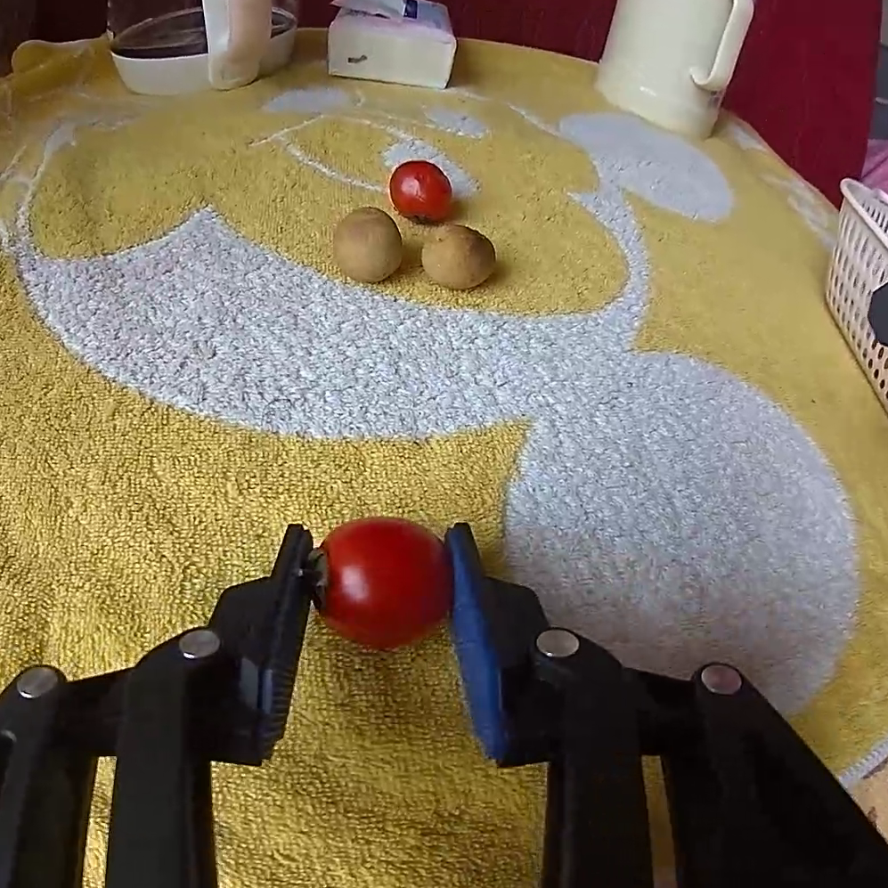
Operator: As the frame is displayed, does the small brown fruit at 365,236 sit down or up from the small red tomato at 390,574?
Robot: up
Operator: If someone dragged the small brown fruit at 365,236 to the small red tomato at 390,574, would that drag bring the object closer to the camera or farther from it?
Robot: closer
Operator: Given a 6 centimeters finger opening, is the small brown fruit at 365,236 too wide? (yes/no)
Robot: no
